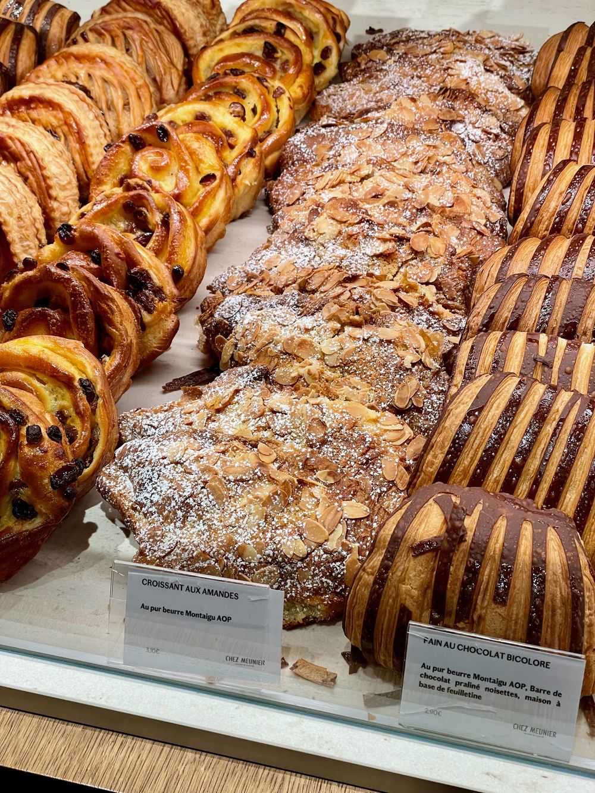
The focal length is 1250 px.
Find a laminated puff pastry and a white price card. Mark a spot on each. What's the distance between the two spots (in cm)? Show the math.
Laminated puff pastry: pixel (260, 486), depth ≈ 63.7 cm
White price card: pixel (491, 690), depth ≈ 52.3 cm
Difference across the image ≈ 12.6 cm
Depth difference = 63.7 - 52.3 = 11.4 cm
Distance = √(difference across the image² + depth difference²) = √(12.6² + 11.4²) = 17.0 cm
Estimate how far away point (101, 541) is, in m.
0.668
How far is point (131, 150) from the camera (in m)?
0.832
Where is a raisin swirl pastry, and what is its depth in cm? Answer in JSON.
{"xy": [125, 278], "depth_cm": 74.2}
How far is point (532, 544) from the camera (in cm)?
53.2
